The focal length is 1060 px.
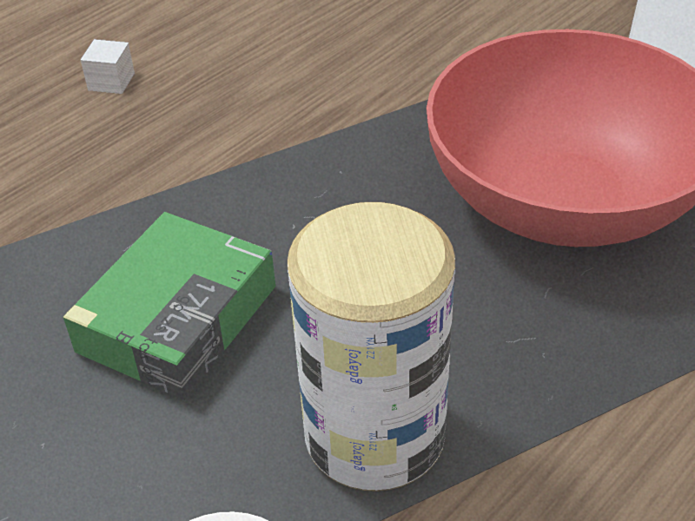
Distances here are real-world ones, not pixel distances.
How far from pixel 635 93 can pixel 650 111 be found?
15 mm

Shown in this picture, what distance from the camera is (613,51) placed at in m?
0.632

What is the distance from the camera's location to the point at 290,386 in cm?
52.2

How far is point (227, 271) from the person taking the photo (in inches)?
21.27

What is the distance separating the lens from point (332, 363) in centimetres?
41.7

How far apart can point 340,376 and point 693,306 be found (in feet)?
0.743

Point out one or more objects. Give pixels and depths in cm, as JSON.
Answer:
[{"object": "box", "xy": [171, 304], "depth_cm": 52.5}, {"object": "block", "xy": [108, 66], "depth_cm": 68.9}]

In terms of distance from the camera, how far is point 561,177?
622 mm

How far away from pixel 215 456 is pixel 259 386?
45mm

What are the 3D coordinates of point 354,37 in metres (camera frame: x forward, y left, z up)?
(0.742, -0.005, 0.157)

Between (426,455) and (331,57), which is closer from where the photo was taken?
(426,455)

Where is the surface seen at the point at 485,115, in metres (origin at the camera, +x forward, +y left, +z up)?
(0.637, -0.083, 0.087)

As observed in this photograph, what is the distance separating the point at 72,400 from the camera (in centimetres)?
52.0

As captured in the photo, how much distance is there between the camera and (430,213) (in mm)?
609

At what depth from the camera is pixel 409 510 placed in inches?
18.55

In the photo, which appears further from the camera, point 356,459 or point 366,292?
point 356,459

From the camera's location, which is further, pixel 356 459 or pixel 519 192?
pixel 519 192

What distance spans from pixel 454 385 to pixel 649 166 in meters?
0.196
